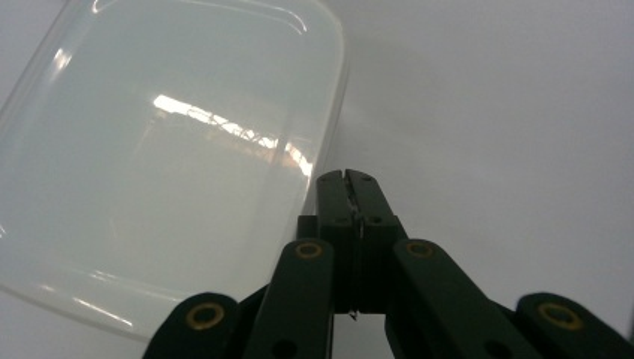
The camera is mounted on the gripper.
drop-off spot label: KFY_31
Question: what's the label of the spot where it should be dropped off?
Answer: KFY_31

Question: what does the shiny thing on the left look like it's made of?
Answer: see-through plastic

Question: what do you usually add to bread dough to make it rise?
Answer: yeast

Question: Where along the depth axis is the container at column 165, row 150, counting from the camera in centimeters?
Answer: 17.9

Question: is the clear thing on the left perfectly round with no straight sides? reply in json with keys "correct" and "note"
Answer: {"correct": false, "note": "it isn't round, it has straight sides with rounded corners"}

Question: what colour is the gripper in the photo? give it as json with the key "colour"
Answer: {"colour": "black"}

